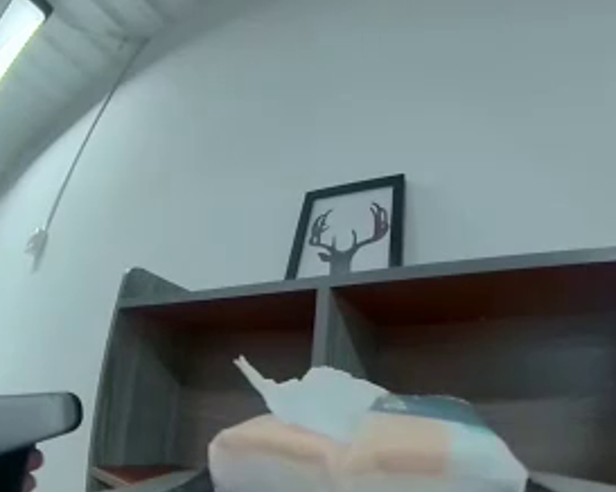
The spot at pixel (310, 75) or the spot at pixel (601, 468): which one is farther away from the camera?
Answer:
The spot at pixel (310, 75)
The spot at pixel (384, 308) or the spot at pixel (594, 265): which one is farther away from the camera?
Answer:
The spot at pixel (384, 308)
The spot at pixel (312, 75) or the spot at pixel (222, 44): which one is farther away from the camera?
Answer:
The spot at pixel (222, 44)
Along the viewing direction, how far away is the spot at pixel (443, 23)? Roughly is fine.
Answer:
62 centimetres
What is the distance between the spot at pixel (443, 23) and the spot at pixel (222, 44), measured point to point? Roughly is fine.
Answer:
76 centimetres
